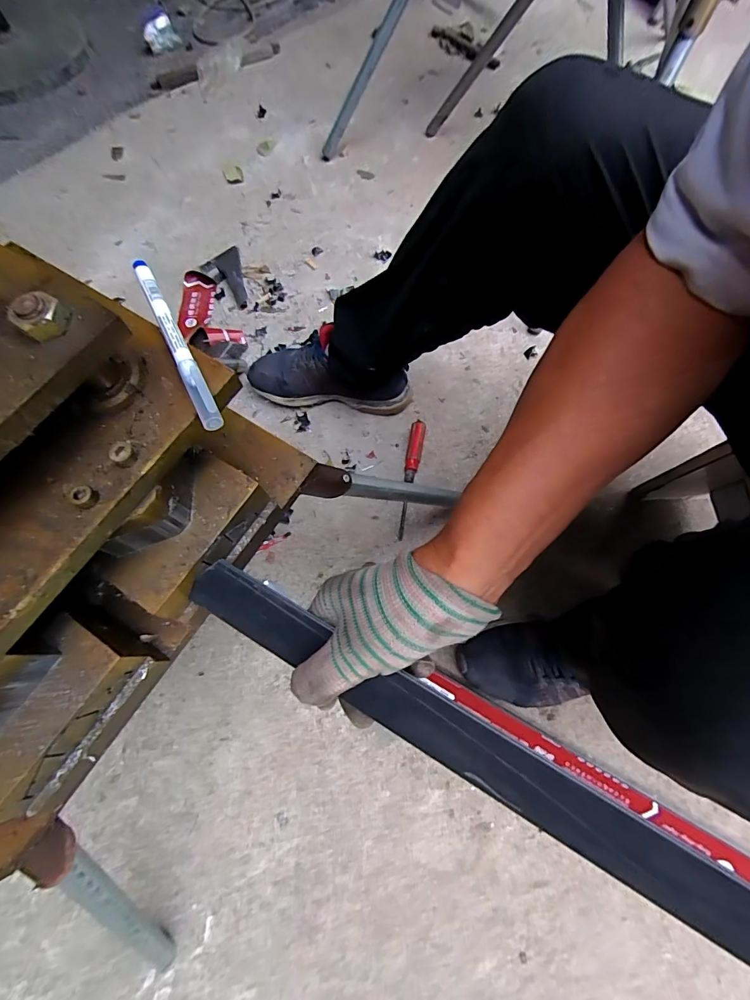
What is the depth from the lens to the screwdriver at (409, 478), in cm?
69.1
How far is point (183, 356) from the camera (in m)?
0.253
